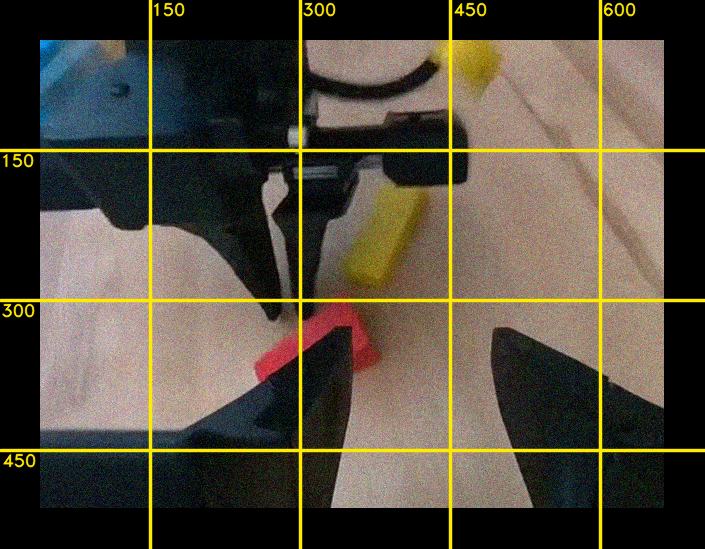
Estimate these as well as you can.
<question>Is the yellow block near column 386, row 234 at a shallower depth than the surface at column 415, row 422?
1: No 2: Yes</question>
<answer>1</answer>
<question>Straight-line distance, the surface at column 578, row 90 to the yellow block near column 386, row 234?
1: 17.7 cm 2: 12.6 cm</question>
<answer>1</answer>
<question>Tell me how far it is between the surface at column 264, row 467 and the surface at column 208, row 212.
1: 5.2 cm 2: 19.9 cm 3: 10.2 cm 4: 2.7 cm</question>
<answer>3</answer>
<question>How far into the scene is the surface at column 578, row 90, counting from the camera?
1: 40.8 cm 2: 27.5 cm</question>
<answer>2</answer>
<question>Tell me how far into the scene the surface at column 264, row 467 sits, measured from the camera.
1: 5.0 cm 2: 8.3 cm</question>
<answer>1</answer>
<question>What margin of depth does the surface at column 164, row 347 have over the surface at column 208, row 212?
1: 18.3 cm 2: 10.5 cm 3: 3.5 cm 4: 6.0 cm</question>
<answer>2</answer>
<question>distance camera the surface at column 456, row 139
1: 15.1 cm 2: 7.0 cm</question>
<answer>1</answer>
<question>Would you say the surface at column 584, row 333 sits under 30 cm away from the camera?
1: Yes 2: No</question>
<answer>1</answer>
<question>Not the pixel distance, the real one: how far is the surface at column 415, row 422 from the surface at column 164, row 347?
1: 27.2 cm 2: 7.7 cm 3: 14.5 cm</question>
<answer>3</answer>
